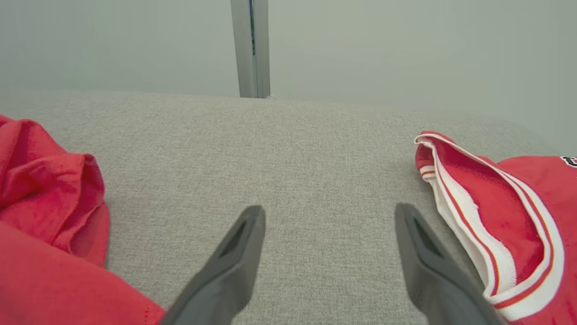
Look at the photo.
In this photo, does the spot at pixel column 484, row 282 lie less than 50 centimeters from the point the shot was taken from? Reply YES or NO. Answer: YES
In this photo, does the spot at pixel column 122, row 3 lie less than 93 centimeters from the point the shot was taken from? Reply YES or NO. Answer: YES
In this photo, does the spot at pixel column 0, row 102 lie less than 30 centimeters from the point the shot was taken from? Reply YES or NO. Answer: NO
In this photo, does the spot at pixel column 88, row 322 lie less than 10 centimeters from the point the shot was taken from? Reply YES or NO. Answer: NO
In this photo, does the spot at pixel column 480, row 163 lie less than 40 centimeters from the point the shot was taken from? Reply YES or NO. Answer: YES
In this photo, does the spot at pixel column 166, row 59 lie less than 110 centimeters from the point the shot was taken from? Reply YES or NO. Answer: YES
